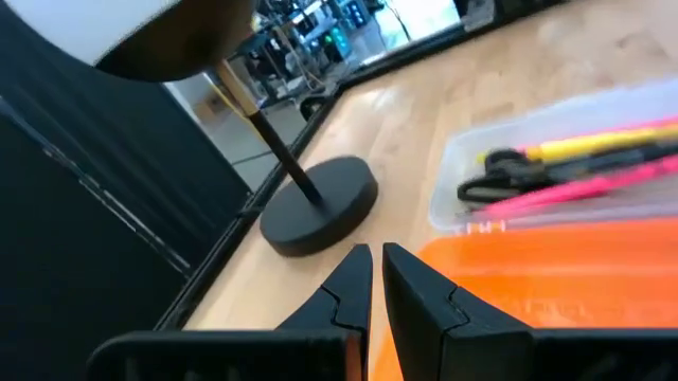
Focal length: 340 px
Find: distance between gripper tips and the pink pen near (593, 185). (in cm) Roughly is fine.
Around 22 cm to the pink pen near (593, 185).

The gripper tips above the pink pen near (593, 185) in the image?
No.

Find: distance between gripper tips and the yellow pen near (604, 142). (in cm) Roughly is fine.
Around 26 cm to the yellow pen near (604, 142).

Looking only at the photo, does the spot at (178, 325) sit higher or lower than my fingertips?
In the photo, the spot at (178, 325) appears lower than the fingertips.

